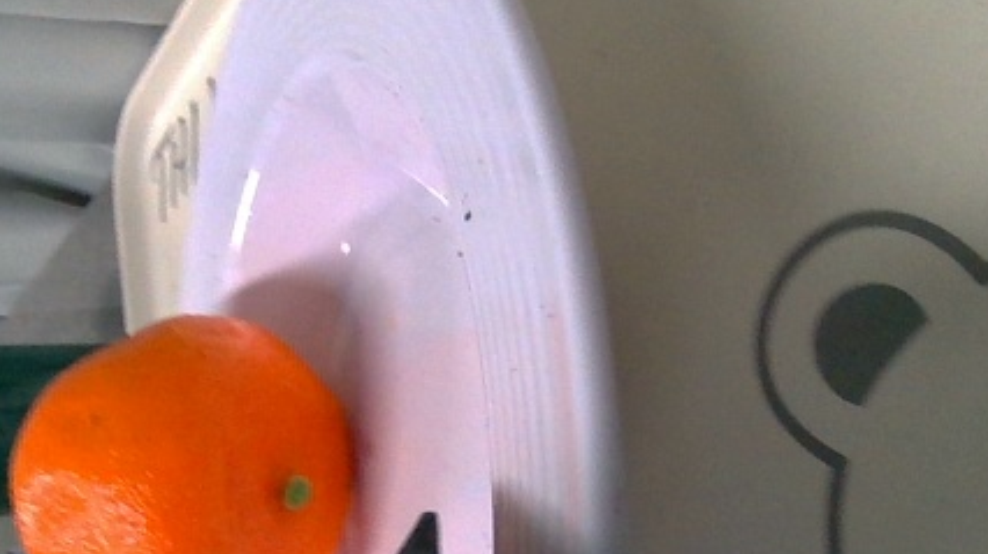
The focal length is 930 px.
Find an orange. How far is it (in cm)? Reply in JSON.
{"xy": [182, 467], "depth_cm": 16.7}
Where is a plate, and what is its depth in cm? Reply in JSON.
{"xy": [388, 200], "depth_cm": 19.3}
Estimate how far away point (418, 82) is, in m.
0.12
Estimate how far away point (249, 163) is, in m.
0.23
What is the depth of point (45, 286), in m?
0.53
